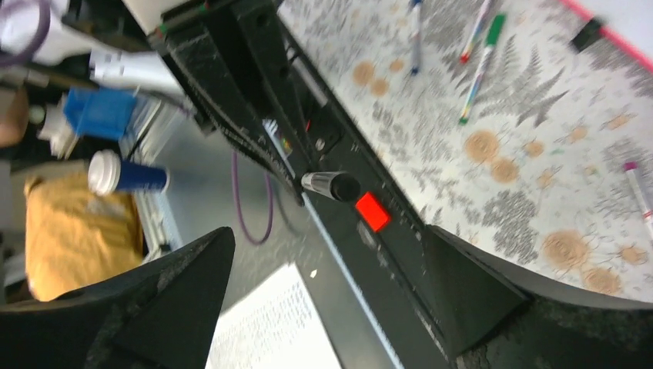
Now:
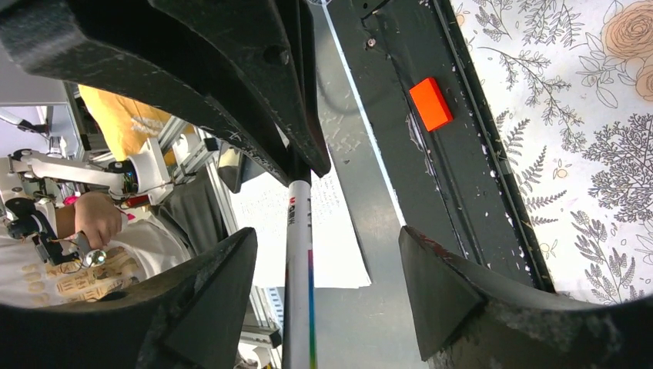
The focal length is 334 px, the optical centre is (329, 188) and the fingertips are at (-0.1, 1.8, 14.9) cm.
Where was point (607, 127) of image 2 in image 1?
[488, 203]
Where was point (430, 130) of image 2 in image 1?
[376, 230]
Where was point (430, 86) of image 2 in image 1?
[369, 198]
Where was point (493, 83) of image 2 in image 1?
[411, 190]
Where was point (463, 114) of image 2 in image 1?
[397, 215]
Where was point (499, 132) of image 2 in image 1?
[424, 221]
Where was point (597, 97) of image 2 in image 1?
[475, 186]
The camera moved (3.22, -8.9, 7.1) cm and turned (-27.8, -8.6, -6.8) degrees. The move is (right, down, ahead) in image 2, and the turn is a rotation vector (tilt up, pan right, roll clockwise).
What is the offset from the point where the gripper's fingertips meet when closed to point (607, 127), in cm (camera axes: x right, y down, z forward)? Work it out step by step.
Same point in image 1: (488, 203)
Lens distortion: small
With the camera's turn undone = (488, 203) rotated by (27.8, 8.6, 6.8) degrees = (582, 51)
Shift in y = 51 − 127 = -76 px
Pixels from centre = 51 − 188 = -137 px
Depth = (focal length × move down − pixels from centre × move ahead) / shift = (334 × (-8.9) − (-137) × 7.1) / (-76) = (-2972.6 − (-972.7)) / (-76) = -1999.9 / (-76) = 26.3 cm
Right of the camera ≈ 22.2 cm
Down from the camera ≈ -4.9 cm
Offset = (right, down, depth) − fingertips = (22.2, -4.9, 26.3) − (-0.1, 1.8, 14.9) = (22.3, -6.7, 11.4) cm
Would the fingertips close on that exact spot? no
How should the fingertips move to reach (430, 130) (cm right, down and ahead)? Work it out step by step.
Same point in image 1: (376, 230)
Lens distortion: small
With the camera's turn undone = (376, 230) rotated by (27.8, 8.6, 6.8) degrees = (438, 70)
Shift in y = 70 − 130 = -60 px
Pixels from centre = 70 − 188 = -118 px
Depth = (focal length × move down − pixels from centre × move ahead) / shift = (334 × (-8.9) − (-118) × 7.1) / (-60) = (-2972.6 − (-837.8)) / (-60) = -2134.8 / (-60) = 35.6 cm
Right of the camera = (x − centre x) × depth / focal length = (430 − 329) × 35.6 / 334 = 10.8 cm
Down from the camera = (y − centre y) × depth / focal length = (130 − 188) × 35.6 / 334 = -6.2 cm
Offset = (right, down, depth) − fingertips = (10.8, -6.2, 35.6) − (-0.1, 1.8, 14.9) = (10.9, -8.0, 20.7) cm
Would the fingertips close on that exact spot? no
